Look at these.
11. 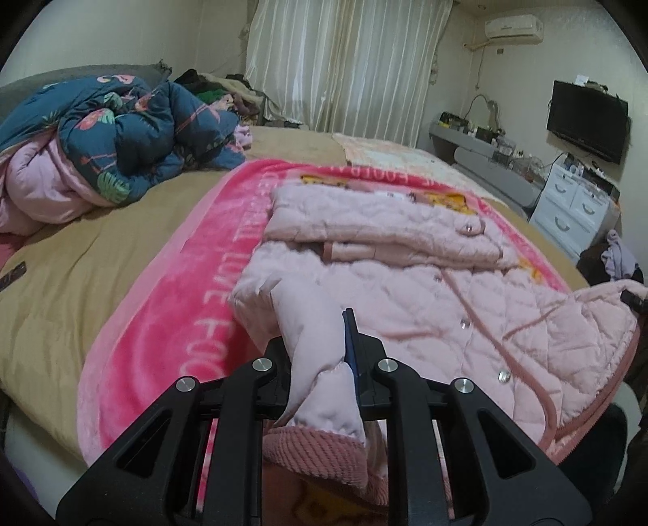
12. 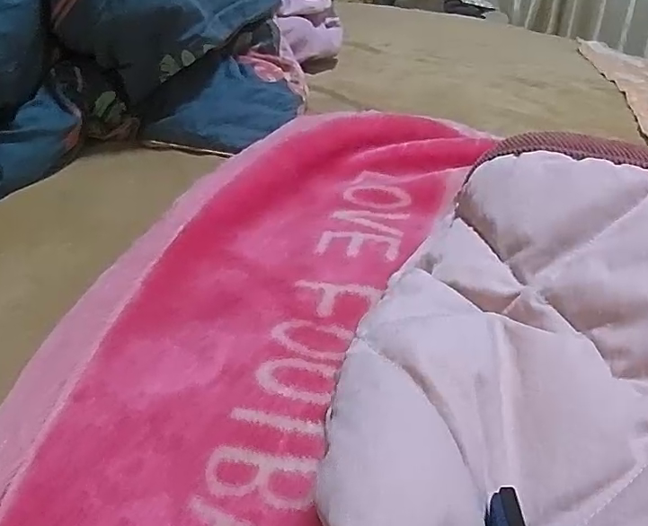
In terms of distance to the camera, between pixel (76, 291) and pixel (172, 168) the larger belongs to pixel (172, 168).
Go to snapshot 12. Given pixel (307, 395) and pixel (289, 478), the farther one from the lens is pixel (307, 395).
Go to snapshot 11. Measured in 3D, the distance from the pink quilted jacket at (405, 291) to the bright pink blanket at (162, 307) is 1.0 feet.
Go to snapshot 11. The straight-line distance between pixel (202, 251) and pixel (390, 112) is 9.4 feet.
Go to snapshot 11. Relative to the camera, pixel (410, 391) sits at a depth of 0.2 feet.
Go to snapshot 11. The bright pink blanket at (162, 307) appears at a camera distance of 0.9 feet.
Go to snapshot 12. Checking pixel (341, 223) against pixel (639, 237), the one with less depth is pixel (639, 237).
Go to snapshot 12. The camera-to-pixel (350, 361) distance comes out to 0.4 feet.
